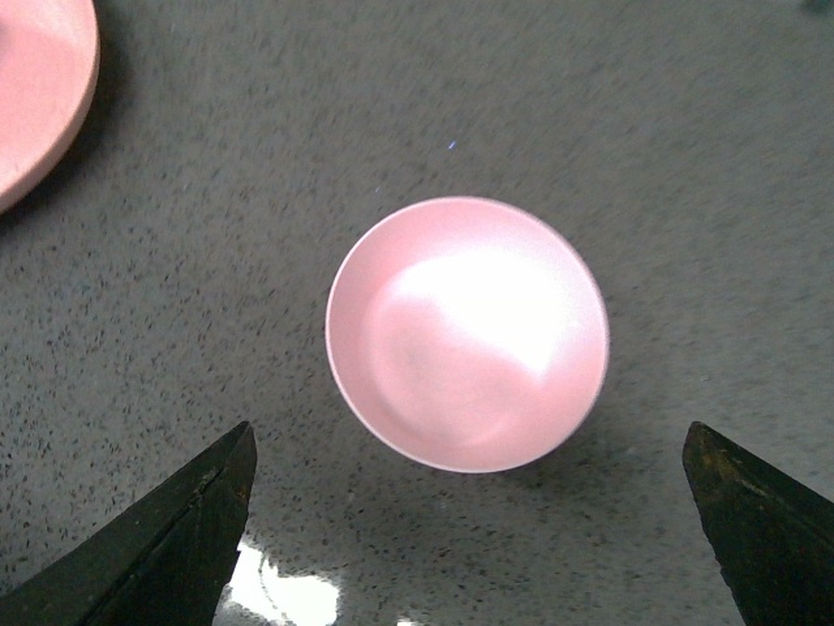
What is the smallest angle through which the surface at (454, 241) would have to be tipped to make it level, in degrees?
About 62°.
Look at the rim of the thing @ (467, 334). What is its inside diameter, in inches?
About 4 inches.
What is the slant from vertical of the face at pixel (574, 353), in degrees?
About 26°.
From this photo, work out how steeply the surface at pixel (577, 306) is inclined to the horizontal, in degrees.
About 65°.
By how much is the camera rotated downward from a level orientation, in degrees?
About 71°.
